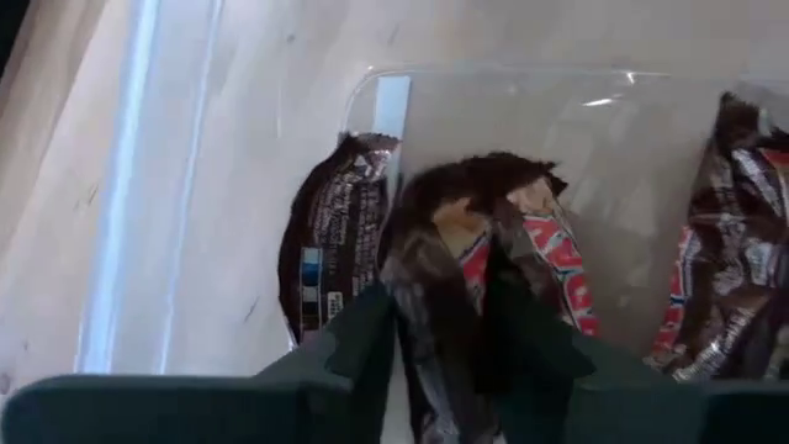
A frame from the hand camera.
fingertip-to-dark brown mini bar at pixel (475, 234) distance - 26 mm
